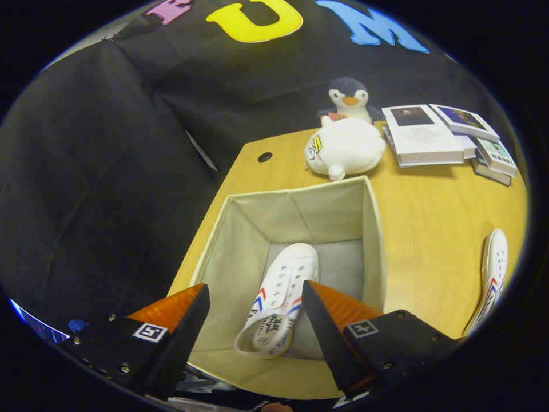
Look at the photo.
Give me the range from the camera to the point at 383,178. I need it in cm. 37.9 cm.
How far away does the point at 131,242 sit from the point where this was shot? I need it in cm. 64.8 cm.
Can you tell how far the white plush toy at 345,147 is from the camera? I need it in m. 0.365 m.
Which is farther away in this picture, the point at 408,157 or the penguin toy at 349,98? The penguin toy at 349,98.
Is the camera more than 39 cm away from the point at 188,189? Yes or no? Yes.
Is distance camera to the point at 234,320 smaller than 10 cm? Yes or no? No.
